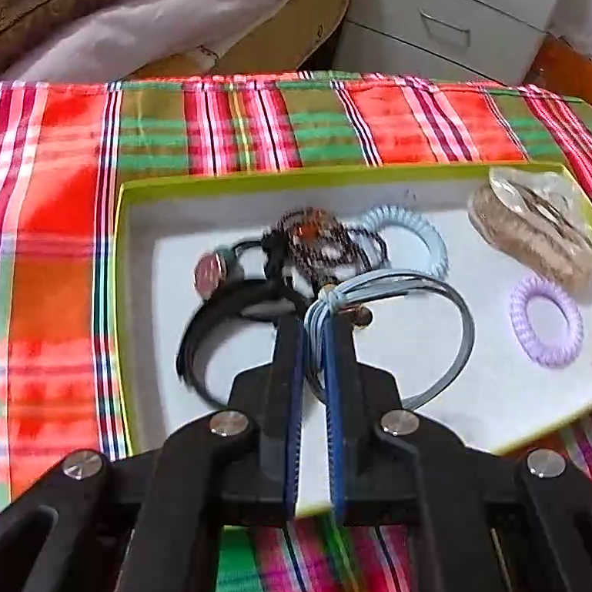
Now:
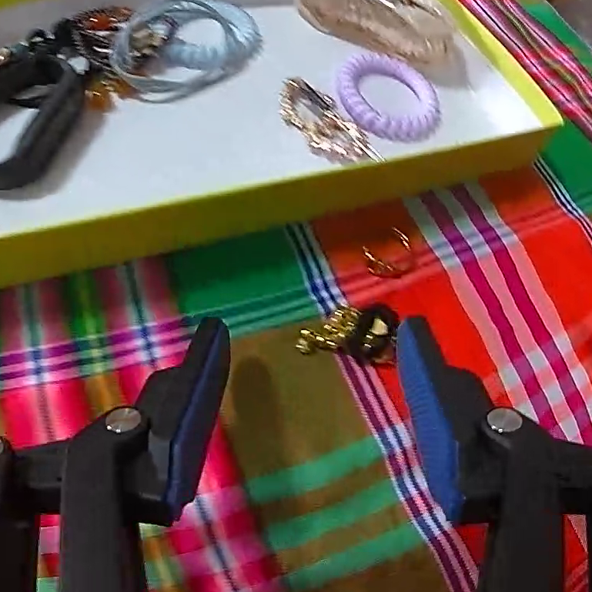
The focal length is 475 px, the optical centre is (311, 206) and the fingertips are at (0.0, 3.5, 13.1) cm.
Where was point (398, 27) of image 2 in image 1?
[560, 256]
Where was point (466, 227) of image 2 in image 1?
out of view
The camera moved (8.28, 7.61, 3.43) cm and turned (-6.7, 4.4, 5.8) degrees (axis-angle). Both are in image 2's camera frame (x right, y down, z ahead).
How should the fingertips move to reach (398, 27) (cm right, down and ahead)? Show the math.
Match in image 1: (560, 256)
Lens distortion: too large to triangulate
Estimated depth: about 22.2 cm
Right of the camera: about 4.3 cm
Down from the camera: about -8.9 cm
From the fingertips = (right, down, depth) - fingertips = (4.3, -8.9, 22.2) - (0.0, 3.5, 13.1) = (4.3, -12.4, 9.1) cm
Would the fingertips close on that exact spot? no
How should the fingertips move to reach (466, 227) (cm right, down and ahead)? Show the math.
Match in image 1: out of view, so can't triangulate
Estimated depth: about 19.0 cm
Right of the camera: about 6.4 cm
Down from the camera: about 0.9 cm
From the fingertips = (right, down, depth) - fingertips = (6.4, 0.9, 19.0) - (0.0, 3.5, 13.1) = (6.4, -2.6, 5.9) cm
Would the fingertips close on that exact spot? no
